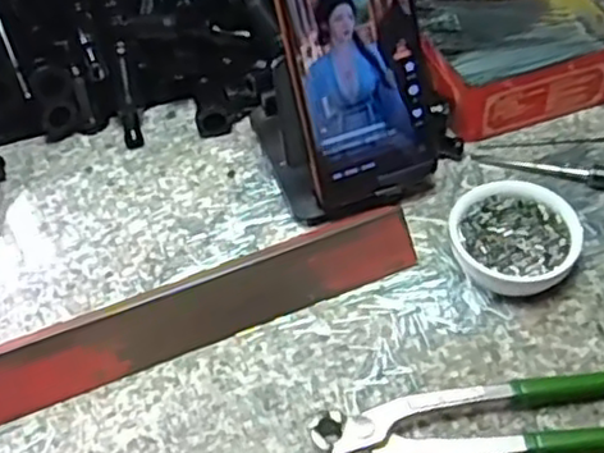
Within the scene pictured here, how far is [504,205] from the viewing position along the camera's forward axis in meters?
0.502

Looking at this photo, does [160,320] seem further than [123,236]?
No

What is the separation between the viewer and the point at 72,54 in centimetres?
55.7

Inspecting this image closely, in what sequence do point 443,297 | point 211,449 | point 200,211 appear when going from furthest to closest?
point 200,211, point 443,297, point 211,449

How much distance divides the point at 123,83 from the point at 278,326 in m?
0.213

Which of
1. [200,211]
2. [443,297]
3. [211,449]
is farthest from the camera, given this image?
[200,211]

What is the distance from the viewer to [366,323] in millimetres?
474

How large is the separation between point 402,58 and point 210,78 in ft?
0.547

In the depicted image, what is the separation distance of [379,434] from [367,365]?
51mm

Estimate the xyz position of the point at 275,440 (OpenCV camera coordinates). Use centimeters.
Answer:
(-1.4, 11.1, 43.1)

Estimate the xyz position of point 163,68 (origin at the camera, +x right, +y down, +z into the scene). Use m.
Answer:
(-0.100, -0.114, 0.604)

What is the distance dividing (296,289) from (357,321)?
0.040 metres

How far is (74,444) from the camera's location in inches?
17.18

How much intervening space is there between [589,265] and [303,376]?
18.2 cm

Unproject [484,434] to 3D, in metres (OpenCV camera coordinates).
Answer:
(0.093, 0.106, 0.428)

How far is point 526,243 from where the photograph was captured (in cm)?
48.2

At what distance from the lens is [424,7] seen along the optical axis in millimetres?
590

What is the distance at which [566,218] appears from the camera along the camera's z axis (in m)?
0.484

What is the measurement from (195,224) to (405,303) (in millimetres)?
145

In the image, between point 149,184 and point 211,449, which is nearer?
point 211,449

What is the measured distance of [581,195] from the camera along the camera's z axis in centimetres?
52.6

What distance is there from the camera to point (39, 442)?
439mm
